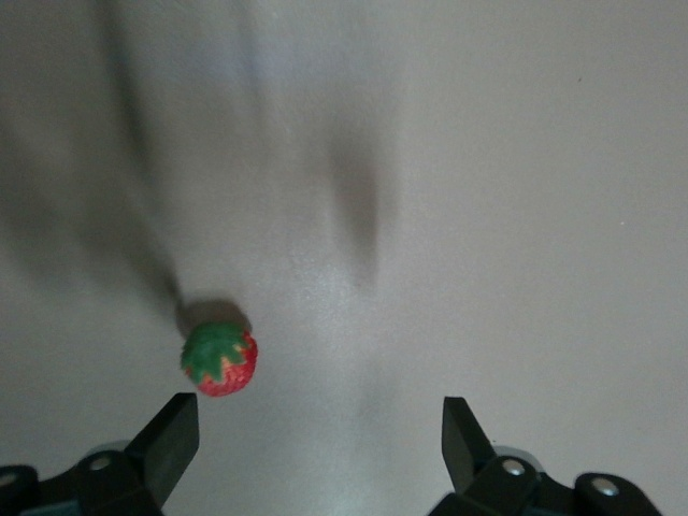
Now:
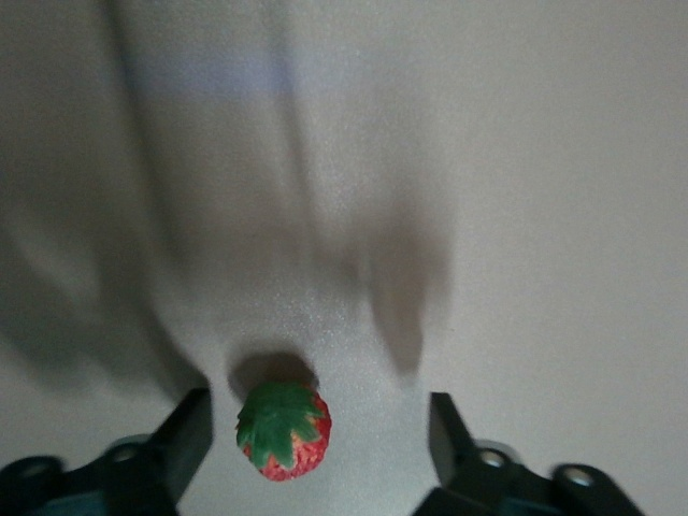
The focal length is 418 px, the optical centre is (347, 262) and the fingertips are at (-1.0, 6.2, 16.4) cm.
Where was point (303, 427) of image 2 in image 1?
[231, 353]
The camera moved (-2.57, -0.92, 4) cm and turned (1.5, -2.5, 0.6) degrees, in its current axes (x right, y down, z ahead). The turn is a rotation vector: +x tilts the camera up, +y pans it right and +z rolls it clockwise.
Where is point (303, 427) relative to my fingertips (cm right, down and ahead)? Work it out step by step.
Same point in image 1: (231, 353)
Lens distortion: small
With the camera's turn undone = (231, 353) rotated by (-1.5, 2.5, -0.6) degrees = (251, 365)
Disparity in y = 365 - 427 = -62 px
Pixels from centre = 365 - 262 = 103 px
Depth = (focal length × move down - pixels from centre × move ahead) / disparity = (418 × (-0.92) - 103 × 4) / (-62) = (-384.56 - 412) / (-62) = -796.56 / (-62) = 12.8 cm
Right of the camera = (x - centre x) × depth / focal length = (303 - 347) × 12.8 / 418 = -1.3 cm
Down from the camera = (y - centre y) × depth / focal length = (427 - 262) × 12.8 / 418 = 5.1 cm
Offset = (right, down, depth) - fingertips = (-1.3, 5.1, 12.8) - (-1.0, 6.2, 16.4) = (-0.3, -1.1, -3.6) cm
If I closed now, would that point be between the fingertips? maybe
